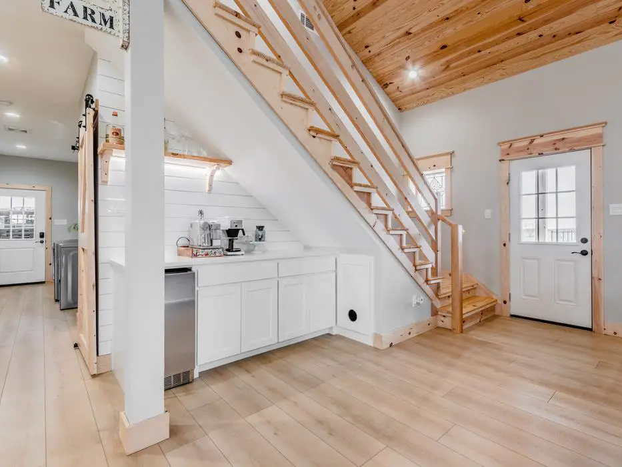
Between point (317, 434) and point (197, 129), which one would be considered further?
point (197, 129)

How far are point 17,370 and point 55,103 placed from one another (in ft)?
11.7

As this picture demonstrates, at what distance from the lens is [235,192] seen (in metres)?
3.30

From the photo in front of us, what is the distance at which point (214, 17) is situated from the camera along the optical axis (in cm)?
184

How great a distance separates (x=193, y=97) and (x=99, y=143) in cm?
85

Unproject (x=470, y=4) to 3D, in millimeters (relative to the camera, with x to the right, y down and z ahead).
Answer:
(1653, -2371, 3404)

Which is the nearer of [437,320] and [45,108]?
[437,320]

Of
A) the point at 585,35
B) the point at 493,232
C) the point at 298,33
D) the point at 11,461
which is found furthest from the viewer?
the point at 493,232

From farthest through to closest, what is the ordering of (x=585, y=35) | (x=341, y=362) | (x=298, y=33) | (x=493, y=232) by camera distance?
1. (x=493, y=232)
2. (x=585, y=35)
3. (x=341, y=362)
4. (x=298, y=33)

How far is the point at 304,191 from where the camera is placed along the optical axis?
271 centimetres

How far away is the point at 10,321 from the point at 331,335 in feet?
12.5

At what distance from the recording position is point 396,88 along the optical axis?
16.1 ft

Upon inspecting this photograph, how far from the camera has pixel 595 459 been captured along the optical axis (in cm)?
155

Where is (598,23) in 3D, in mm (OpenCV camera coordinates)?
(2846, -2082, 3227)

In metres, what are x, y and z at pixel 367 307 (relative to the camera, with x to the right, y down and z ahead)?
(0.53, 0.70, 3.10)

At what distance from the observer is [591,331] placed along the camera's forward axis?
3.51 meters

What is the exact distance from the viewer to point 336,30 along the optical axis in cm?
239

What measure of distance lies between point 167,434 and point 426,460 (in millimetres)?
1308

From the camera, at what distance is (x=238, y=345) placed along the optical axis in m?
2.65

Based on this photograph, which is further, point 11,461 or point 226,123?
point 226,123

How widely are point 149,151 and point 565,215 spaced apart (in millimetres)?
4251

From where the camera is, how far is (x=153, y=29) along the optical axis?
1.66 meters

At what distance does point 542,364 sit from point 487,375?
0.59 metres
